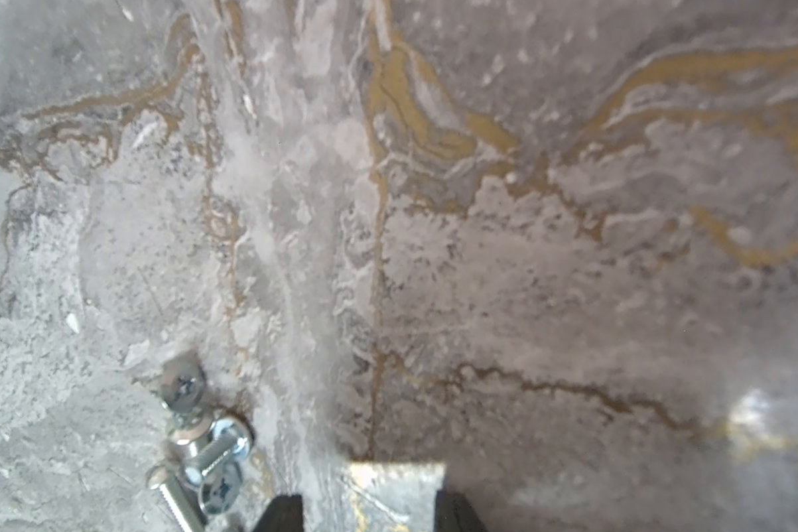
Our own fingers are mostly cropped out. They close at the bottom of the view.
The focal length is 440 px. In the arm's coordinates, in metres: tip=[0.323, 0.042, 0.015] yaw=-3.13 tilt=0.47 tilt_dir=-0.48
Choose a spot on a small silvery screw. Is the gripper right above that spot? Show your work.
Small silvery screw: at (161, 480)
Where the gripper would land: (389, 491)
Error right in the picture ~ -0.071 m
Error up in the picture ~ -0.018 m, after correcting for the viewing angle (in raw pixels, the point is above the landing spot)
Picture right, in the arm's axes = (cos(yaw), sin(yaw)) = (cos(-3.13), sin(-3.13)) = (-1.000, -0.012)
Picture up, in the arm's axes = (-sin(yaw), cos(yaw)) = (0.012, -1.000)
Move = error right * picture right + error up * picture up = -0.071 * (-1.000, -0.012) + (-0.018) * (0.012, -1.000) = (0.071, 0.019) m
Goal = tip + move = (0.323, 0.042) + (0.071, 0.019) = (0.394, 0.061) m
Distance to move = sqrt(0.071**2 + 0.019**2) = 0.073 m
Lined up (within 0.02 m)? 0.073 >= 0.02, so no
